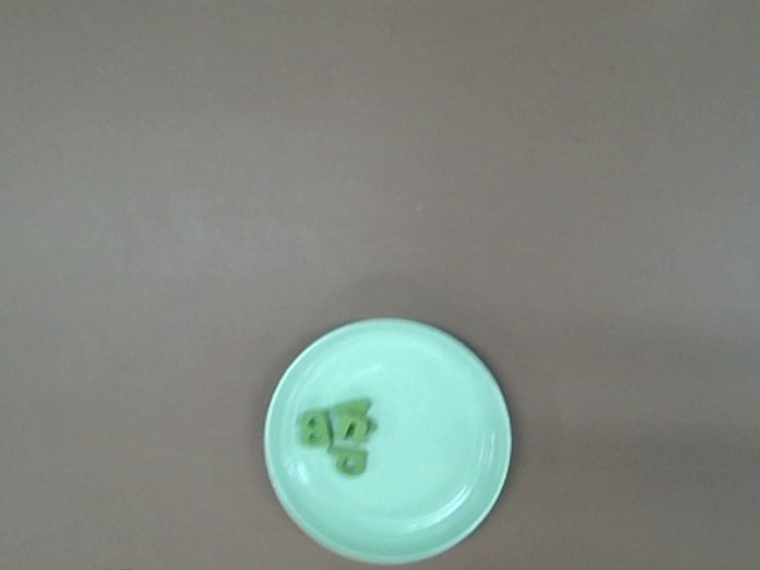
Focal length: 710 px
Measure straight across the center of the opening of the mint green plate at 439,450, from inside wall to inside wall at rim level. 7 inches
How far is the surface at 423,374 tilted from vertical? 86 degrees
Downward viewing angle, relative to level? 85 degrees
